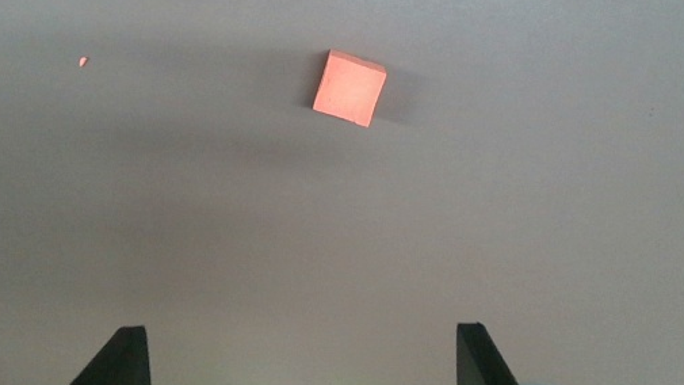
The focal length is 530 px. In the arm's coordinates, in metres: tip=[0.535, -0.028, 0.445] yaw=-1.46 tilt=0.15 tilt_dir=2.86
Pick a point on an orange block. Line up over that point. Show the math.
Orange block: pixel (351, 86)
Spot straight below the gripper: (345, 101)
Offset right in the image ~ 0.006 m
Offset up in the image ~ 0.016 m
Image right, in the arm's axes = (cos(yaw), sin(yaw)) = (cos(-1.46), sin(-1.46)) = (0.111, -0.994)
Image up, in the arm's axes = (-sin(yaw), cos(yaw)) = (0.994, 0.111)
Move = offset right * image right + offset up * image up = 0.006 * (0.111, -0.994) + 0.016 * (0.994, 0.111) = (0.017, -0.004) m
New position = tip + move = (0.535, -0.028) + (0.017, -0.004) = (0.552, -0.032) m
Distance to move = sqrt(0.017**2 + (-0.004)**2) = 0.017 m
Lined up before the move (within 0.02 m)? 0.017 < 0.02, so yes
